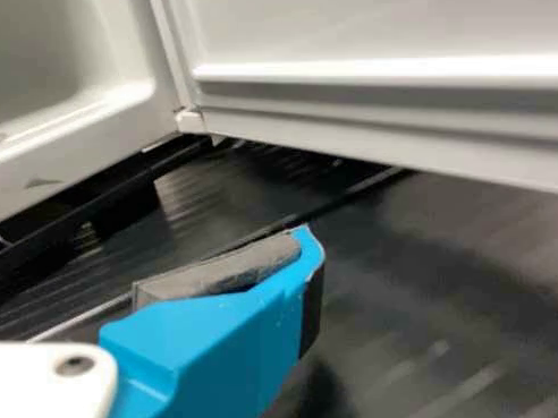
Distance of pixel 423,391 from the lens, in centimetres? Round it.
About 17 cm

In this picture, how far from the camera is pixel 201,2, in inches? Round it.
About 11 in

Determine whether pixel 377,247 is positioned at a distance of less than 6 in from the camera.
No

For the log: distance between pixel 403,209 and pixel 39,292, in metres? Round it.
About 0.20 m

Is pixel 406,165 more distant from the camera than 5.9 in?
Yes

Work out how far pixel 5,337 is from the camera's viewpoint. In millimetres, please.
About 248 mm

